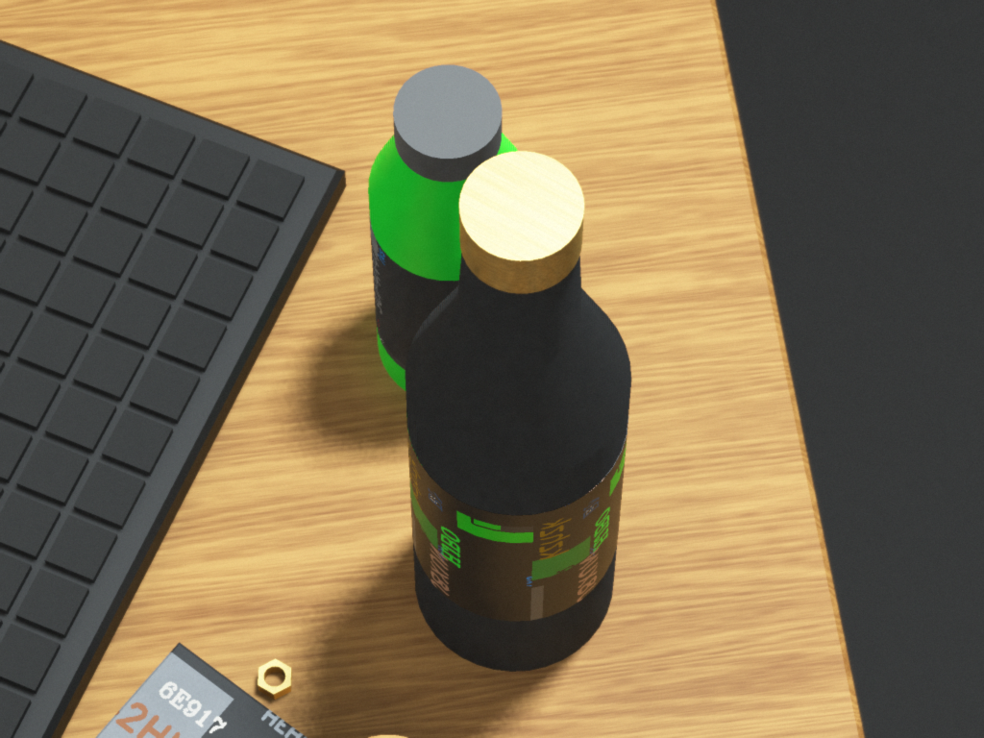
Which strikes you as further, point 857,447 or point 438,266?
point 857,447

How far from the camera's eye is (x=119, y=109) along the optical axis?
1071mm

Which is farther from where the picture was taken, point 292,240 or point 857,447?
point 857,447

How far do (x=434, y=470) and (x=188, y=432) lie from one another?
0.146 m

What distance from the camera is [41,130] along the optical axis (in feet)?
3.514

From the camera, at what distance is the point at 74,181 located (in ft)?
3.476

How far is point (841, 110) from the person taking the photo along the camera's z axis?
197.8 cm

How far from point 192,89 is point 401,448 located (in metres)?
0.145

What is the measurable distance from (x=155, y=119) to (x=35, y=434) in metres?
0.113

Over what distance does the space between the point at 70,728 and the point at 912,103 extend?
108.3 centimetres

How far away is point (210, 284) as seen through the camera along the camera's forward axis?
1043mm

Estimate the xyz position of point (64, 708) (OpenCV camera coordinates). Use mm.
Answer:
(-125, 99, 987)

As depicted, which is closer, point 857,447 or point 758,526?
point 758,526

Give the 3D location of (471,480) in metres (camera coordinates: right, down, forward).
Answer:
(-0.005, 0.029, 0.889)

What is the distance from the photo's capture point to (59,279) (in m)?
1.048

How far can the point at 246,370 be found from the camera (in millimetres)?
1042

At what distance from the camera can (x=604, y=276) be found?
1064 mm
